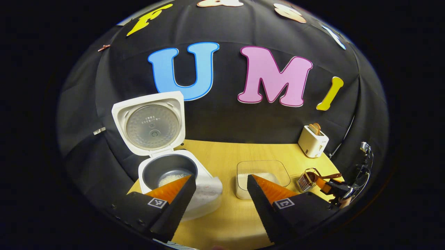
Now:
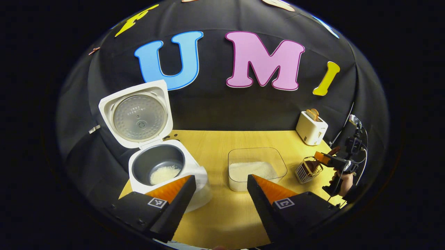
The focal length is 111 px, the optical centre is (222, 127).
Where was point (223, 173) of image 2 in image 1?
[230, 182]
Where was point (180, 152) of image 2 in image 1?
[191, 162]
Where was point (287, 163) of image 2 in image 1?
[290, 174]
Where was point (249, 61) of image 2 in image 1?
[260, 78]
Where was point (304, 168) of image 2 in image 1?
[305, 178]
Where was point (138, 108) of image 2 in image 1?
[153, 118]
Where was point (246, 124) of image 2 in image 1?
[252, 137]
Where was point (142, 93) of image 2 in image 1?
[158, 104]
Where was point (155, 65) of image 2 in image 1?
[169, 73]
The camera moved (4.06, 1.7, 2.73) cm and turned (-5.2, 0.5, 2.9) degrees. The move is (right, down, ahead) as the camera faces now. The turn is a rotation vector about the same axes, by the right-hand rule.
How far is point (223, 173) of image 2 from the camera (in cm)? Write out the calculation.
Same point in image 1: (230, 182)
Lens distortion: too large to triangulate
Depth: about 45.1 cm
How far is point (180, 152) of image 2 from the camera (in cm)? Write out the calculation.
Same point in image 1: (191, 162)
Lens distortion: too large to triangulate
Depth: about 35.9 cm
